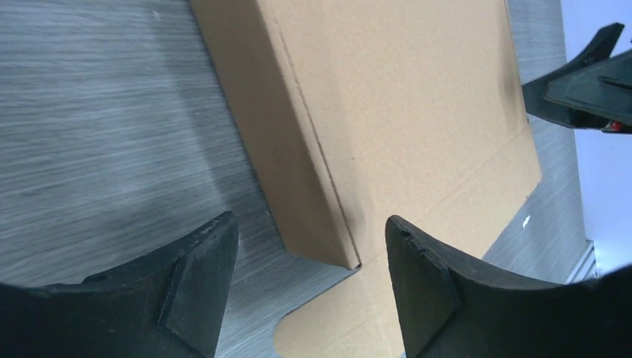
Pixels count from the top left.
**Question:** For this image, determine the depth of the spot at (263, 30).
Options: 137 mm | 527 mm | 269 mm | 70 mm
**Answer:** 137 mm

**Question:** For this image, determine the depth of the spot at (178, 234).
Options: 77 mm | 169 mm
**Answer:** 169 mm

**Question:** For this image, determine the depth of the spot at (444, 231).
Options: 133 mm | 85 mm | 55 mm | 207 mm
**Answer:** 207 mm

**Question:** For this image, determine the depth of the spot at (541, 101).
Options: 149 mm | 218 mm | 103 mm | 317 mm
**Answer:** 317 mm

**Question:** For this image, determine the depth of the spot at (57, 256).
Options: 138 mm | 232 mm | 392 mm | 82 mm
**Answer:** 138 mm

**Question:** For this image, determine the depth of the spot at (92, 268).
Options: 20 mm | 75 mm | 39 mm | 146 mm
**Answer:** 146 mm

